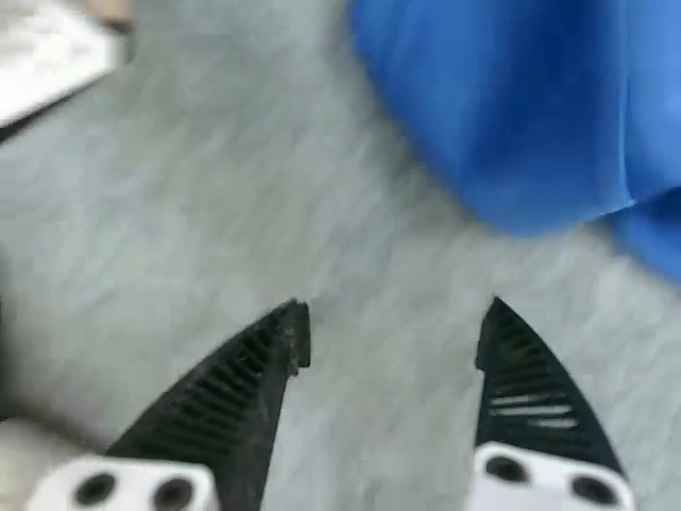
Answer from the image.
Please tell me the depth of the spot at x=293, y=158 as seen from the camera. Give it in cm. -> Approximately 17.1 centimeters.
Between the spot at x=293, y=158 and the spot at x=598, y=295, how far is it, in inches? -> It comes to 5.5 inches.
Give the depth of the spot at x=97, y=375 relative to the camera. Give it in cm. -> About 20.1 centimeters.
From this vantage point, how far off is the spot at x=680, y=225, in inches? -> It's roughly 7.5 inches from the lens.
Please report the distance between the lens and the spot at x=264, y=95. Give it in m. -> Roughly 0.162 meters.
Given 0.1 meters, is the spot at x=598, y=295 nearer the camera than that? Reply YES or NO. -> NO
